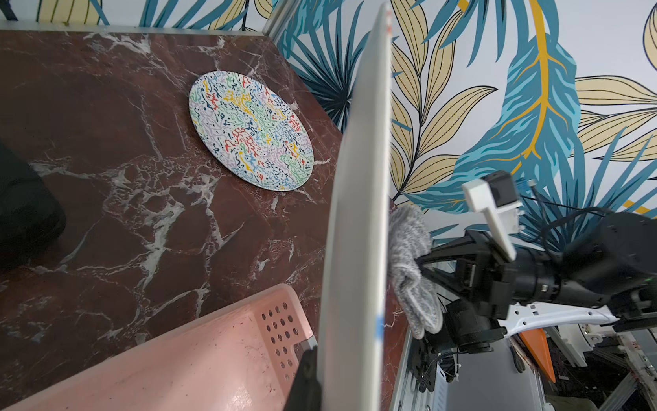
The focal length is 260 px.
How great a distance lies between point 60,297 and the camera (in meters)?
0.242

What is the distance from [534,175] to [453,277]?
464 millimetres

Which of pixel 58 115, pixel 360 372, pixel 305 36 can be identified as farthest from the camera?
pixel 305 36

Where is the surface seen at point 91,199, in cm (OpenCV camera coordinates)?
(-26.3, -0.7, 29.2)

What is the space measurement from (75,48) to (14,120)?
0.138 meters

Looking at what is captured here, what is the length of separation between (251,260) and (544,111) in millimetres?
661

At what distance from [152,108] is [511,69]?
0.686 meters

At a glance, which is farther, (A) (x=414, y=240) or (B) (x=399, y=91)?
(B) (x=399, y=91)

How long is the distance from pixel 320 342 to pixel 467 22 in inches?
27.35

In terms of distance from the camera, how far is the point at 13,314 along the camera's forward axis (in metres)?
0.219

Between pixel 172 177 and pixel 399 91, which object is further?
pixel 399 91

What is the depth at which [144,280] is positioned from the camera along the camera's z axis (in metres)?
0.291

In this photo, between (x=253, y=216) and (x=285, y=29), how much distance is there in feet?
1.875

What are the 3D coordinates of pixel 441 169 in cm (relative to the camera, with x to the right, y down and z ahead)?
(30.5, -9.0, 71.8)

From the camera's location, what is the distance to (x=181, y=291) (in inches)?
12.16

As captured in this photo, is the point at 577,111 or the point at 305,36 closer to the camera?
the point at 577,111

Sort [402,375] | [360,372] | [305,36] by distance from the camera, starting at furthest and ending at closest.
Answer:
1. [305,36]
2. [402,375]
3. [360,372]

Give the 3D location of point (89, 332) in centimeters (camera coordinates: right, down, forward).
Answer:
(-22.4, 11.1, 24.3)

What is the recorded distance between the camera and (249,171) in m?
0.453

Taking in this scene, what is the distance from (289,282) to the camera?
41.2 cm

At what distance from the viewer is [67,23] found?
1.246 feet

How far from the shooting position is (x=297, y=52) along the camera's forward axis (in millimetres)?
760

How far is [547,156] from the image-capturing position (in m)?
0.604
